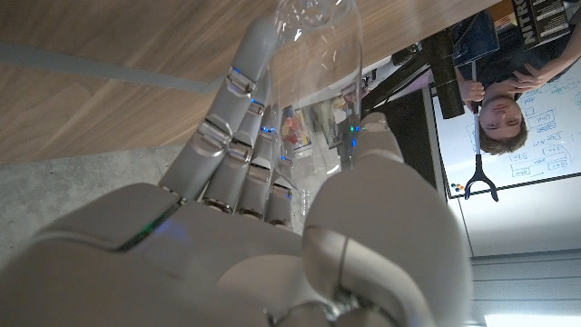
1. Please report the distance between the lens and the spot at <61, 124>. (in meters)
0.192 meters
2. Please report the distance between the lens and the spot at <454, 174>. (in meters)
1.589 meters
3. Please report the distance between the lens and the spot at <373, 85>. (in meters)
0.678 meters
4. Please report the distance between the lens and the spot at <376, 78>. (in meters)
0.665 meters
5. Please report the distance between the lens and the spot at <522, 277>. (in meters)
1.546 meters
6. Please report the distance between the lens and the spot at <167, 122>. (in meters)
0.288 meters
